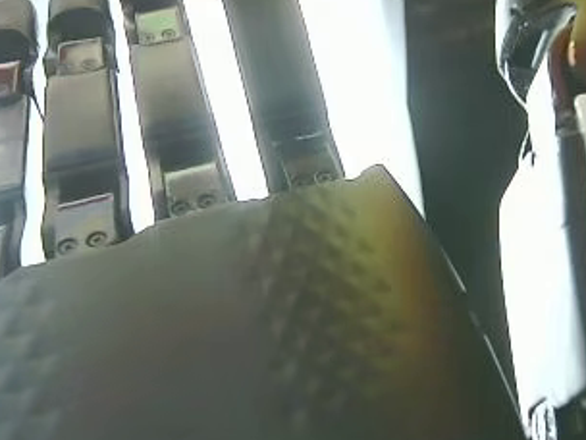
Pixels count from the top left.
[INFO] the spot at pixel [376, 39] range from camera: 53.2 cm
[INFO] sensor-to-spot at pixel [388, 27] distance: 53.1 cm
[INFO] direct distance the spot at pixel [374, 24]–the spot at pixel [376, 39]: 1.3 cm
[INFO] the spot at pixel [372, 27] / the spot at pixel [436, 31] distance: 6.6 cm
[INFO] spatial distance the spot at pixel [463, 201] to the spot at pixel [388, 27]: 18.7 cm
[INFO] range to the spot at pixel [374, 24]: 52.8 cm
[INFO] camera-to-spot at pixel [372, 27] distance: 52.8 cm
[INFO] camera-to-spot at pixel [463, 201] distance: 60.0 cm
